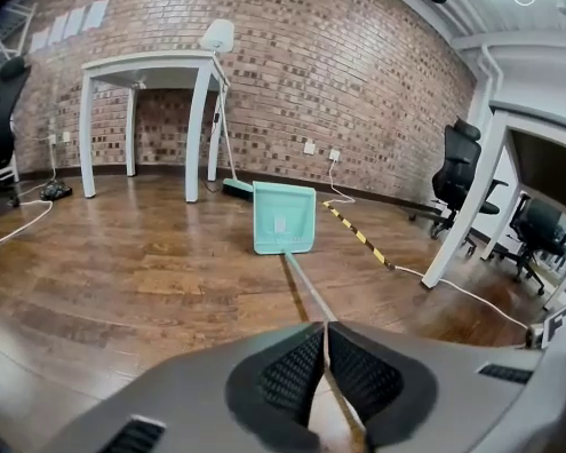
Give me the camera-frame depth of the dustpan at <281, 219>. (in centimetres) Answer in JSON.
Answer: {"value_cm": 64.7}
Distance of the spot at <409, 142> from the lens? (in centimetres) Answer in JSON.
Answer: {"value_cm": 148.1}
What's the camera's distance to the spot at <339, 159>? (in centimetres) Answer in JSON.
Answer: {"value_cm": 149.1}
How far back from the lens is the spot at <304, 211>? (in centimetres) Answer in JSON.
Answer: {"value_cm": 66.3}
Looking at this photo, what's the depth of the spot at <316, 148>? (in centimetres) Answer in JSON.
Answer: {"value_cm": 141.8}
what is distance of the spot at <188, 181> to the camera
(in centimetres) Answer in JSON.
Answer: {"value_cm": 86.4}
